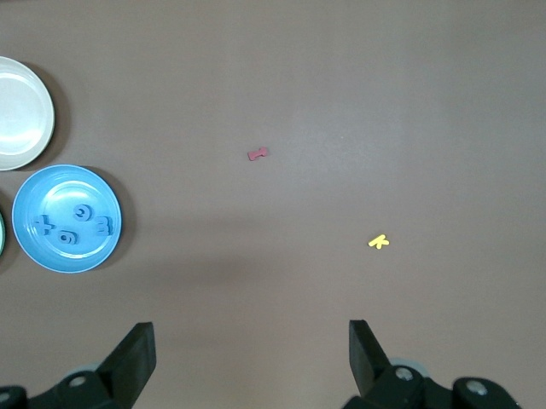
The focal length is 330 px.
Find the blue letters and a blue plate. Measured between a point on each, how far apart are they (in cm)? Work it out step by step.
Blue letters: pixel (67, 238), depth ≈ 60.5 cm
Blue plate: pixel (51, 192), depth ≈ 59.8 cm
Difference in the image plane ≈ 8.9 cm
Depth difference = 60.5 − 59.8 = 0.7 cm
Straight-line distance = √(difference in the image plane² + depth difference²) = √(8.9² + 0.7²) = 8.9 cm
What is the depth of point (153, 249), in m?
0.617
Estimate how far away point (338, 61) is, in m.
0.581
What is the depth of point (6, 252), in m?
0.619
